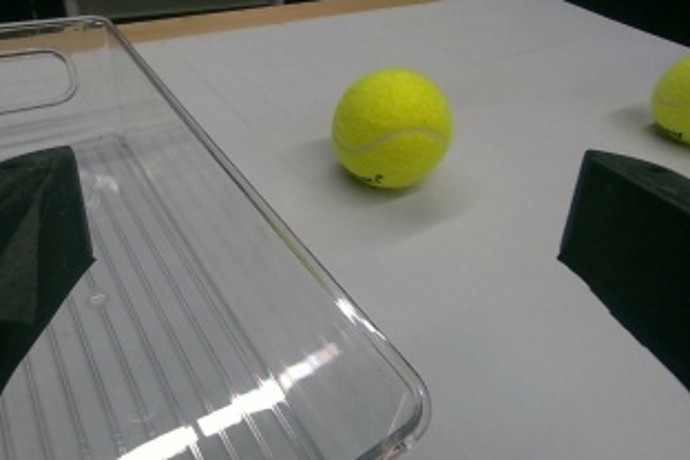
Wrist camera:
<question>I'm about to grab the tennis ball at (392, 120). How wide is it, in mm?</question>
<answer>64 millimetres</answer>
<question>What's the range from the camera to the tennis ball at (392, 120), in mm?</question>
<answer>244 millimetres</answer>
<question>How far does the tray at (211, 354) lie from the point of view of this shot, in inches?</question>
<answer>7.4 inches</answer>
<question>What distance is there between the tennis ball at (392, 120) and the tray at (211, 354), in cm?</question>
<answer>14.1 centimetres</answer>
